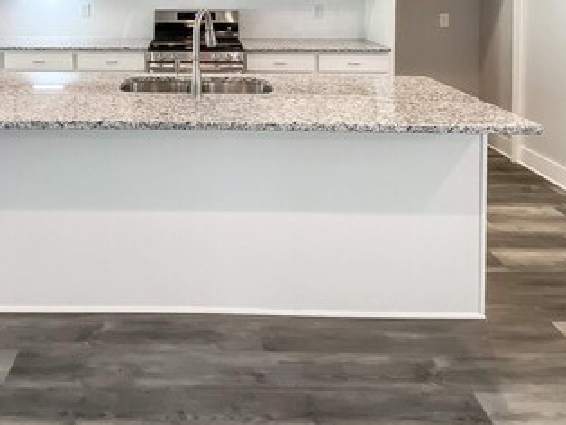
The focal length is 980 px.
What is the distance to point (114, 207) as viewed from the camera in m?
3.61

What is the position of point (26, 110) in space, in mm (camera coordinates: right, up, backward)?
(-901, 356, -3361)

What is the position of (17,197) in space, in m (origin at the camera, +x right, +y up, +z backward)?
(-0.99, 0.06, -3.57)

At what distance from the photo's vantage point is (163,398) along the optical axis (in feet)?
9.80

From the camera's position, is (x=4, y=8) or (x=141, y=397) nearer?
(x=141, y=397)

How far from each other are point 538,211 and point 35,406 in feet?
11.8

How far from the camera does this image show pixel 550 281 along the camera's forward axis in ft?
14.2

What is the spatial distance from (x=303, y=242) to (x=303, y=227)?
58 millimetres

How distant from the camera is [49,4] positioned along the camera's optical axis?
7.52 m

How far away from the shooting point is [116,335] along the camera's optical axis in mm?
3496

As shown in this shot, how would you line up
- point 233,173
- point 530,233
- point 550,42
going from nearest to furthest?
point 233,173 → point 530,233 → point 550,42

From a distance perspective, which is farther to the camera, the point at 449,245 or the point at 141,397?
the point at 449,245

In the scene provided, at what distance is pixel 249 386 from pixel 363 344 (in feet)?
1.80

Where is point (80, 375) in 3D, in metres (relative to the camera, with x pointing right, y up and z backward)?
(-0.65, -0.52, -3.14)

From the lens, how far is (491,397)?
309 centimetres

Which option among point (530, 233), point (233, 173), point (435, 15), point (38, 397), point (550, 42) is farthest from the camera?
point (435, 15)

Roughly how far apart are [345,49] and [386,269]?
3523 mm

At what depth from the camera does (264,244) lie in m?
3.69

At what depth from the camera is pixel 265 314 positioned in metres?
3.74

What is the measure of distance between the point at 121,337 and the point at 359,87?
5.14 feet

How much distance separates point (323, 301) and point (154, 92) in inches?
45.8

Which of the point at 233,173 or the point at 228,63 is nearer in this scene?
the point at 233,173

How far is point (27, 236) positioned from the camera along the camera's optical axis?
361 centimetres
